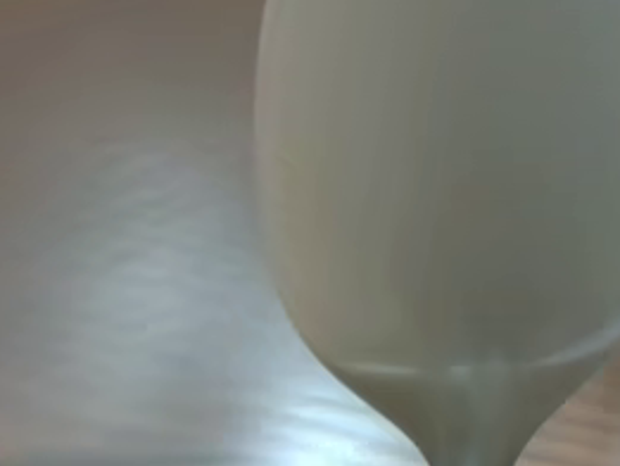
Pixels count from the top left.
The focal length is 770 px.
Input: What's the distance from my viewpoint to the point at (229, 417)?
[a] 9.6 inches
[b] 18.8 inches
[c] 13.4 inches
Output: [a] 9.6 inches
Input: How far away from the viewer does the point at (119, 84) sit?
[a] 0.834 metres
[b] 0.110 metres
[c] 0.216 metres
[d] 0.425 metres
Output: [c] 0.216 metres
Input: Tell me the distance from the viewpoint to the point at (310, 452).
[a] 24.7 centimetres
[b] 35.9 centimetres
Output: [a] 24.7 centimetres
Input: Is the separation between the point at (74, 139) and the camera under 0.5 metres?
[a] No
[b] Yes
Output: [b] Yes
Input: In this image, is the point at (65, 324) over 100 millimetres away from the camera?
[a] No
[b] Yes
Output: [b] Yes
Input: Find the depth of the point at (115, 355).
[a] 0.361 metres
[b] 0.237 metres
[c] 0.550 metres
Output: [b] 0.237 metres
